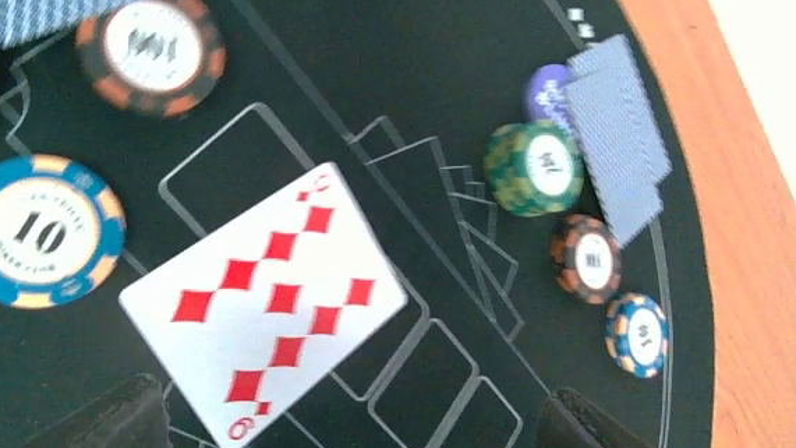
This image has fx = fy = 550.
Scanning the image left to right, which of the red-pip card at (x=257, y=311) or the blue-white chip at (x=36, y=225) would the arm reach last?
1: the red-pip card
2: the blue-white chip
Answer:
1
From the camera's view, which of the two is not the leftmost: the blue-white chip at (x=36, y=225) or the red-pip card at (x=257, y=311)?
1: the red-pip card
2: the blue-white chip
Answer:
1
